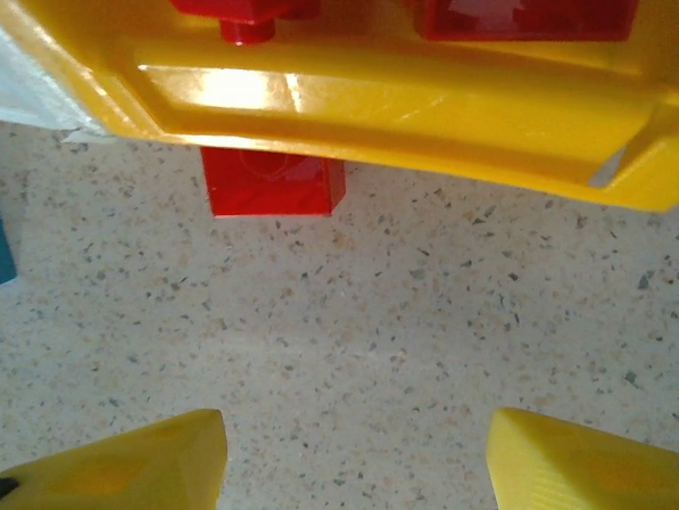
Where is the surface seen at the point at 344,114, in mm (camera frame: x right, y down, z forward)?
(1, -25, 81)

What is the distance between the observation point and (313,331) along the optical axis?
14.9 cm

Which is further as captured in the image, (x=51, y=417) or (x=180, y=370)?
(x=51, y=417)

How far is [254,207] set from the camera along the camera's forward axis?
112 millimetres

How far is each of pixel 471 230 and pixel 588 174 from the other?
50mm

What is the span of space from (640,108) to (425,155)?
0.035m

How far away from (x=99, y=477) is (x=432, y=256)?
96 millimetres

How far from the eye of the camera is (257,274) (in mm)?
146

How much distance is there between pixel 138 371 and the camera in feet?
0.569

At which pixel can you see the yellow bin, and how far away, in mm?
[381, 101], 77 mm

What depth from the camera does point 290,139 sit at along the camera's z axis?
0.287 ft

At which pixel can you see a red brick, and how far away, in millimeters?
[273,181], 107 millimeters

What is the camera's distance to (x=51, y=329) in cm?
17.5

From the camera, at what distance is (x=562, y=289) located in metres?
0.126

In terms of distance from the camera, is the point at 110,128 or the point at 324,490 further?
the point at 324,490

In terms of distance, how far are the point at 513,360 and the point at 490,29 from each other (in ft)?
0.334

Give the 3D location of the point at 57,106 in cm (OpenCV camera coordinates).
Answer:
(-5.7, -3.0, 9.1)

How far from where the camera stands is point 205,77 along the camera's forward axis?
0.081m
